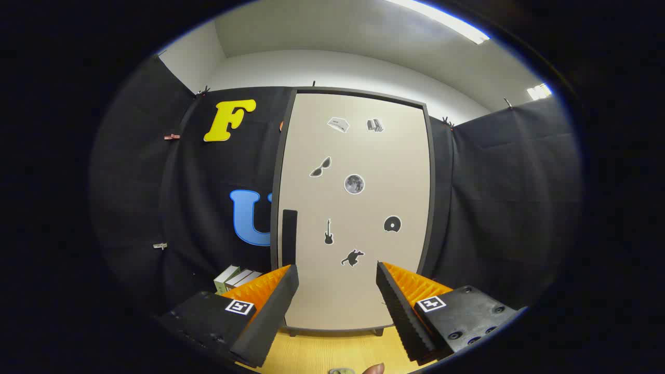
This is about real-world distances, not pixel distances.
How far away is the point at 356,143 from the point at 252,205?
0.66m

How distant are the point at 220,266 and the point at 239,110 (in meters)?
1.05

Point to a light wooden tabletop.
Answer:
(322,353)

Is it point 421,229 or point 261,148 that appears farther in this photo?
point 261,148

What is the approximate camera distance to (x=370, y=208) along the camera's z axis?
1.178ft

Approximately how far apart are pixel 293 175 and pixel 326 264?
0.773 feet

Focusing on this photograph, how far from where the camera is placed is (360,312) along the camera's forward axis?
35.4 cm

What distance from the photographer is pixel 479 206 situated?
779 millimetres

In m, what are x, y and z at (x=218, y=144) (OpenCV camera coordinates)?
(-0.668, -0.320, 0.748)

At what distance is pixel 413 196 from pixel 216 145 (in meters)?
0.98

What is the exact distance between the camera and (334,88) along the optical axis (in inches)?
14.34

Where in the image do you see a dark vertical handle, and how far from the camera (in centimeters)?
(289, 236), 34.7 centimeters

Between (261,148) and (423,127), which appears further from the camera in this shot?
(261,148)

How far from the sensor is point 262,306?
79mm

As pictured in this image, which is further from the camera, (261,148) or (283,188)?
(261,148)

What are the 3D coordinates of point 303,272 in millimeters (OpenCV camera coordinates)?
(-78, 207, 348)

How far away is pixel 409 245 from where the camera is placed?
0.36 metres

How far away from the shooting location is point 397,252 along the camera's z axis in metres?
0.36

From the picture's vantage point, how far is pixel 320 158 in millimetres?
355
